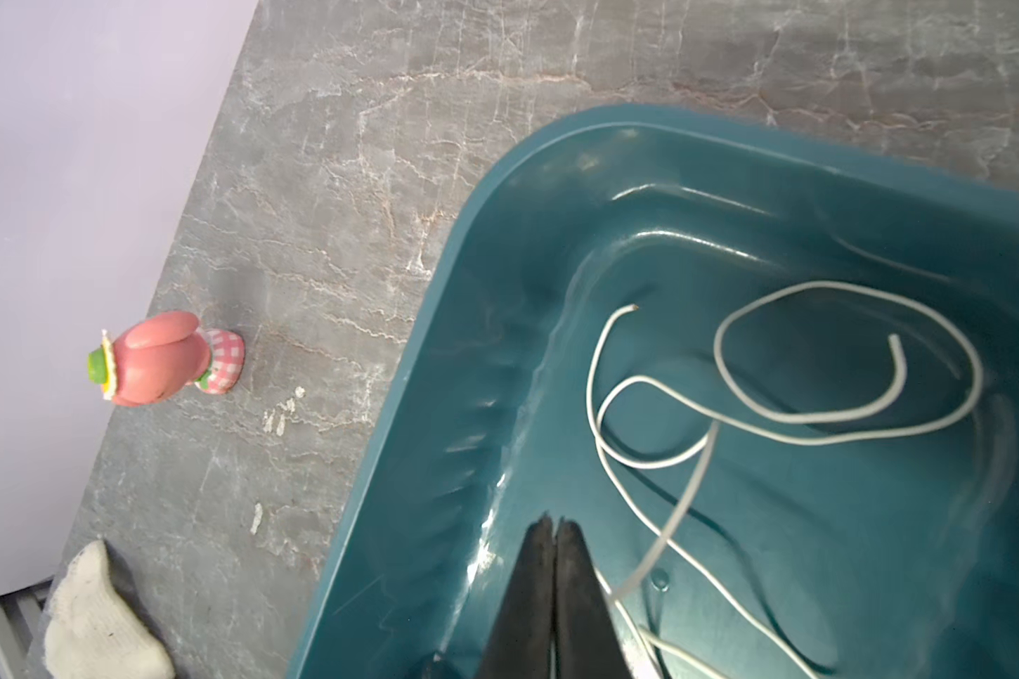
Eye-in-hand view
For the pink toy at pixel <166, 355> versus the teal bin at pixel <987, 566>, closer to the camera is the teal bin.
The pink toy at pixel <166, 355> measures 0.040 metres across.
